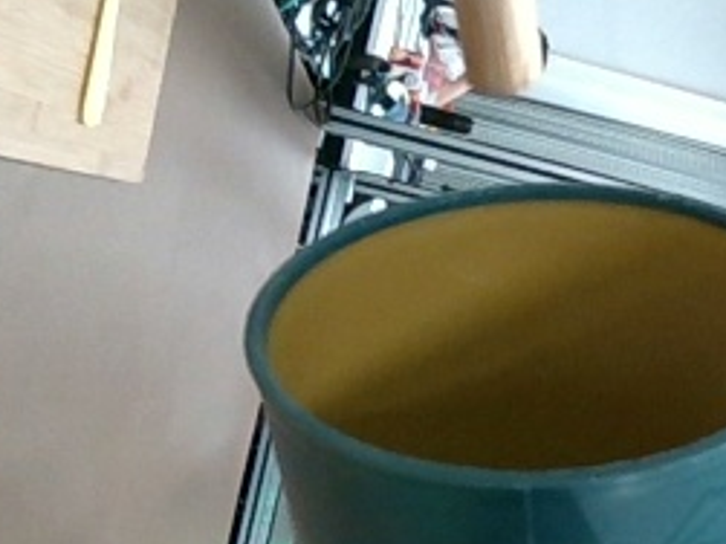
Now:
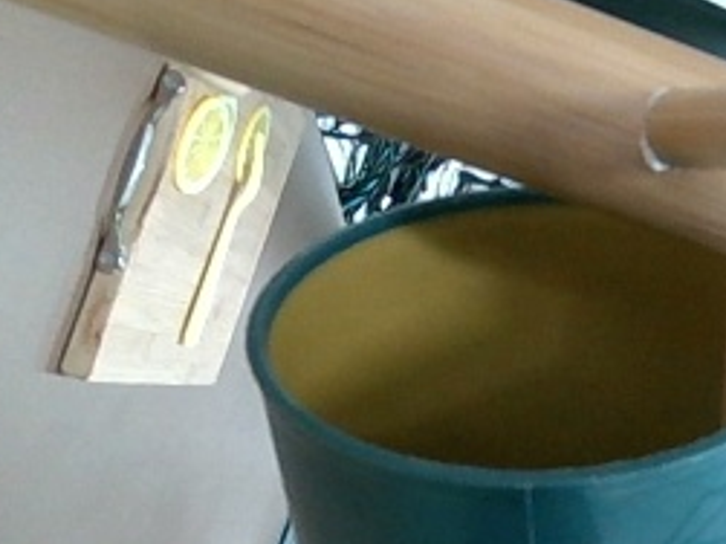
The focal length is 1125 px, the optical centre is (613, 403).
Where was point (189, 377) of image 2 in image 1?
[103, 167]
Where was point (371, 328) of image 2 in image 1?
moved
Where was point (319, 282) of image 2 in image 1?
moved
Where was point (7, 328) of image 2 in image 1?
out of view
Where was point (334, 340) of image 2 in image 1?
moved
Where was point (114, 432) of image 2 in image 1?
[20, 226]
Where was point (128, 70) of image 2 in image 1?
out of view
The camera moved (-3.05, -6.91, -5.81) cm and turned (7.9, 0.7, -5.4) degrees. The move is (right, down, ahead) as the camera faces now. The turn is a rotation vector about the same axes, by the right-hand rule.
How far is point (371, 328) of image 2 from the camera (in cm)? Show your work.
Match in image 1: it moved, so can't triangulate
Estimated depth ≈ 16.6 cm
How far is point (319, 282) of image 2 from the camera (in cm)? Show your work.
Match in image 1: it moved, so can't triangulate
Estimated depth ≈ 15.7 cm
